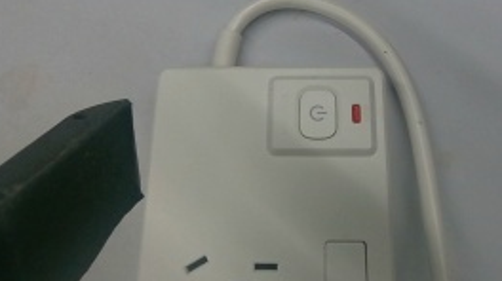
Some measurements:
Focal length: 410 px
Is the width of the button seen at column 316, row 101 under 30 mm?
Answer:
Yes.
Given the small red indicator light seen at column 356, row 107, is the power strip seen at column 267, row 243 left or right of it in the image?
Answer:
Left.
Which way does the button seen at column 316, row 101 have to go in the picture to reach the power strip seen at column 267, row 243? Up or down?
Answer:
Down.
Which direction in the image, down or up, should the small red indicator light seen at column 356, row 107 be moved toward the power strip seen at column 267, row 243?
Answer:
Down.
